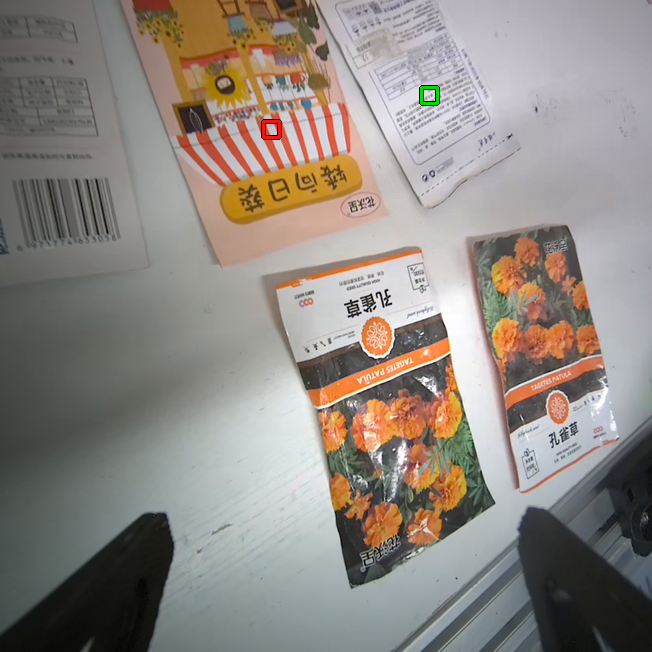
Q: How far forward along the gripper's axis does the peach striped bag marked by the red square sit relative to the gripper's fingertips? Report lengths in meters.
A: about 0.177 m
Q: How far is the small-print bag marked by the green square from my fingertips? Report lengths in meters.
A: about 0.265 m
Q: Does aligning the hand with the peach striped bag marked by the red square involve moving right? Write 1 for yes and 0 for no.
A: 0
